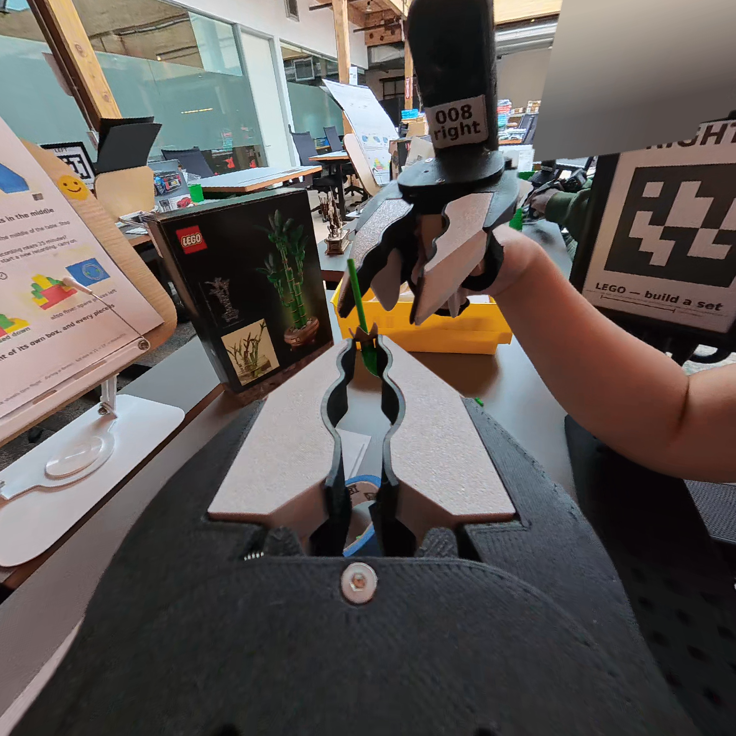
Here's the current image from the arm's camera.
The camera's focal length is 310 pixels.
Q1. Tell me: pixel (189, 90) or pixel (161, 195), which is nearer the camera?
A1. Pixel (161, 195) is closest.

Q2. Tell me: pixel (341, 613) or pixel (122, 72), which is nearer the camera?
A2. Pixel (341, 613) is closest.

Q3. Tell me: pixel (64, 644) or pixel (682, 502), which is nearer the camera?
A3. Pixel (64, 644) is closest.

